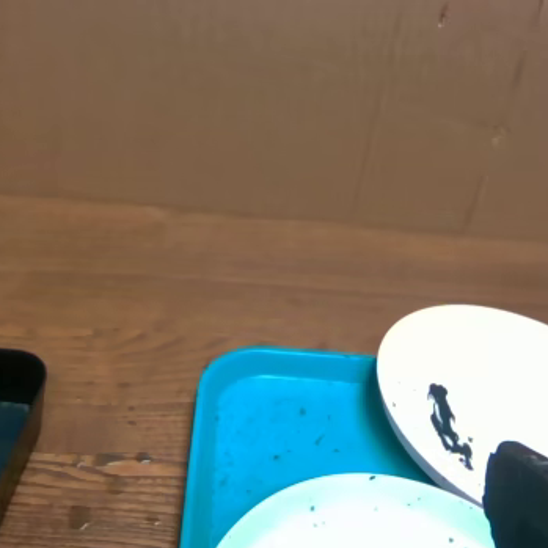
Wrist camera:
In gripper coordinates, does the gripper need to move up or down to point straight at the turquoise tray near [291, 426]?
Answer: down
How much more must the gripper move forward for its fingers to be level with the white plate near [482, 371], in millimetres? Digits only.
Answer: 231
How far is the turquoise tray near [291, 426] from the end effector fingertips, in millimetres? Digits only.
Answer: 238
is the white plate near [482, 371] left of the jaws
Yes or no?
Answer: no
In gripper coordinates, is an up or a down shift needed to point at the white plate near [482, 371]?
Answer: down
